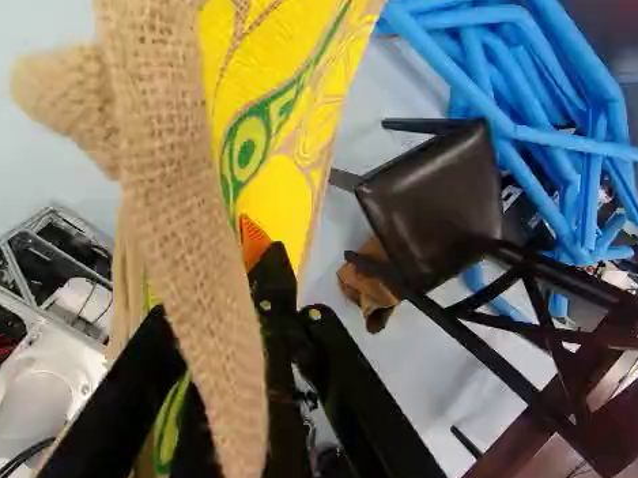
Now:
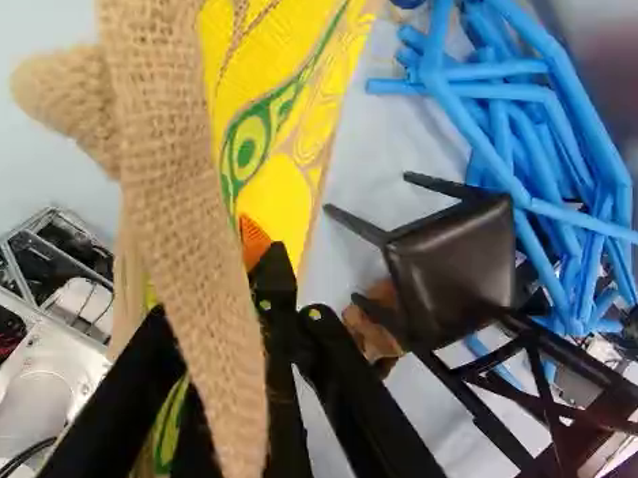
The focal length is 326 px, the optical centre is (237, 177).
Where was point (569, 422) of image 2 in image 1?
[575, 348]
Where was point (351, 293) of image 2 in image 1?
[343, 251]
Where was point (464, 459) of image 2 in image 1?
[485, 408]
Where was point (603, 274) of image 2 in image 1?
[606, 199]
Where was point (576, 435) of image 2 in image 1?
[582, 363]
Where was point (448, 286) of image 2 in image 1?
[431, 224]
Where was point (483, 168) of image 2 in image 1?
[465, 104]
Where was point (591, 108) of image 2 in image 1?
[568, 21]
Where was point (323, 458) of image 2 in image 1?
hidden
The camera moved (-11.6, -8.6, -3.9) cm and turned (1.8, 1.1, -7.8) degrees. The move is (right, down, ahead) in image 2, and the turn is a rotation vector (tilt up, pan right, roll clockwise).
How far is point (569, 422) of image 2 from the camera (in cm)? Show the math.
Same point in image 1: (575, 348)
Lens distortion: too large to triangulate
Depth ≈ 78.1 cm
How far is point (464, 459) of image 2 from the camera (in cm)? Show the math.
Same point in image 1: (485, 408)
Lens distortion: too large to triangulate
Depth ≈ 168.2 cm
